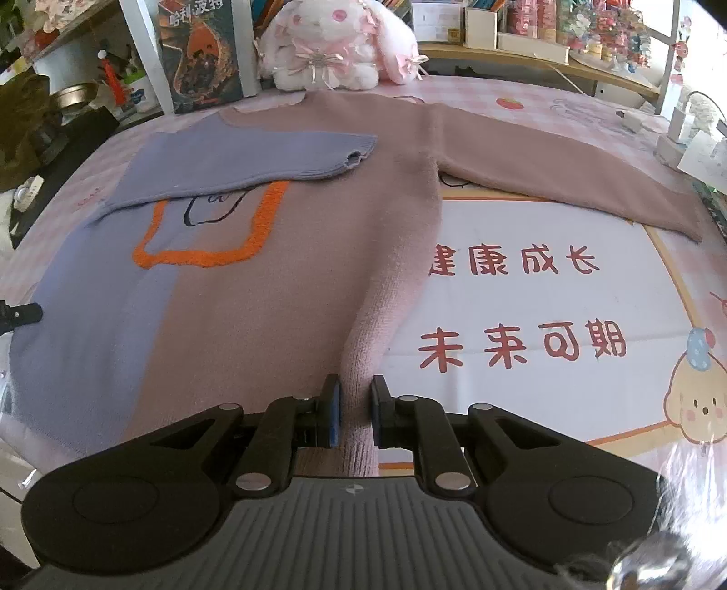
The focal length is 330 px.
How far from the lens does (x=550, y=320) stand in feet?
0.574

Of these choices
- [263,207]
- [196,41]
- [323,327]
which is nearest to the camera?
[323,327]

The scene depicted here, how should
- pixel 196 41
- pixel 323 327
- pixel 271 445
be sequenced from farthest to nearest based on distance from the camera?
pixel 196 41
pixel 323 327
pixel 271 445

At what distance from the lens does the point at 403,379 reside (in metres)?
0.169

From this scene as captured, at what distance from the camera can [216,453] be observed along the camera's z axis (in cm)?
6.6

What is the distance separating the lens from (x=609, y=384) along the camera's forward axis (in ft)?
0.479

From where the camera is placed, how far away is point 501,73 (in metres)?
0.465

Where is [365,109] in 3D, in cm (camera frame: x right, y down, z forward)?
(1.5, -21.2, 33.1)

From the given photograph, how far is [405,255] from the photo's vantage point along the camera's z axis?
19.7 cm

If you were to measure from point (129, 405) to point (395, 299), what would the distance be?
6.75 inches

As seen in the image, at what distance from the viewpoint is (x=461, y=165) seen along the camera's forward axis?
0.252 meters

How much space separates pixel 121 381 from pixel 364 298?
16.5cm

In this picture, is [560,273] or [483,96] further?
[483,96]

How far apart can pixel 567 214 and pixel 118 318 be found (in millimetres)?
353

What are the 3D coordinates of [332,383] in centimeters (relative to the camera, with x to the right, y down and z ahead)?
(-0.7, 2.9, 12.0)

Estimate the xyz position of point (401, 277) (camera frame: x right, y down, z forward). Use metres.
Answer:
(0.028, -0.014, 0.188)

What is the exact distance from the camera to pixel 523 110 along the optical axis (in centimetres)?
33.4

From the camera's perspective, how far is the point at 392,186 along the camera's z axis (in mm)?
246

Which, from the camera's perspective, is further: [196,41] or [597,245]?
[196,41]

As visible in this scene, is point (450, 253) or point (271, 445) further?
point (450, 253)

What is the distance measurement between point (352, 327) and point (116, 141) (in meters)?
0.644

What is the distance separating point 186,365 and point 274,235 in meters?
0.107

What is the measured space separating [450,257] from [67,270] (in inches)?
14.15
